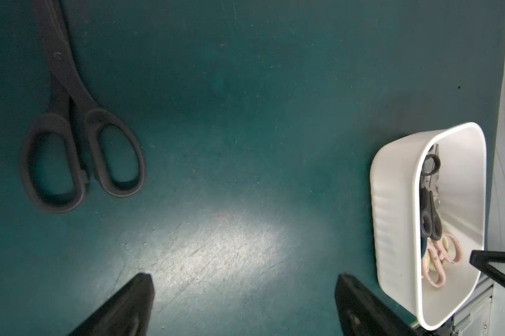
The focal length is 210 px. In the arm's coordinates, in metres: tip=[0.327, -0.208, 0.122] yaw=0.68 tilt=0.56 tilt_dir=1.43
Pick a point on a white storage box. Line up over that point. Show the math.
White storage box: pixel (396, 166)
Where the gripper would land: (195, 215)
Offset right in the image ≈ 0.229 m
Offset up in the image ≈ 0.036 m
Image right, in the arm's axes = (cos(yaw), sin(yaw)) = (cos(0.68), sin(0.68)) = (0.778, 0.629)
Image up, in the arm's axes = (-sin(yaw), cos(yaw)) = (-0.629, 0.778)
Move = offset right × image right + offset up × image up = 0.229 × (0.778, 0.629) + 0.036 × (-0.629, 0.778) = (0.156, 0.172) m
New position = tip + move = (0.327, -0.208) + (0.156, 0.172) = (0.483, -0.036) m
Distance to move = √(0.156² + 0.172²) = 0.232 m
Already lined up (within 0.02 m)? 0.232 ≥ 0.02, so no
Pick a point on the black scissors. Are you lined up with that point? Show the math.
Black scissors: pixel (68, 87)
Where the gripper would land: (195, 215)
Offset right in the image ≈ -0.086 m
Offset up in the image ≈ 0.099 m
Image right, in the arm's axes = (cos(yaw), sin(yaw)) = (cos(0.68), sin(0.68)) = (0.778, 0.629)
Image up, in the arm's axes = (-sin(yaw), cos(yaw)) = (-0.629, 0.778)
Move = offset right × image right + offset up × image up = -0.086 × (0.778, 0.629) + 0.099 × (-0.629, 0.778) = (-0.129, 0.023) m
New position = tip + move = (0.327, -0.208) + (-0.129, 0.023) = (0.198, -0.185) m
Distance to move = √((-0.129)² + 0.023²) = 0.131 m
Lined up (within 0.02 m)? 0.131 ≥ 0.02, so no
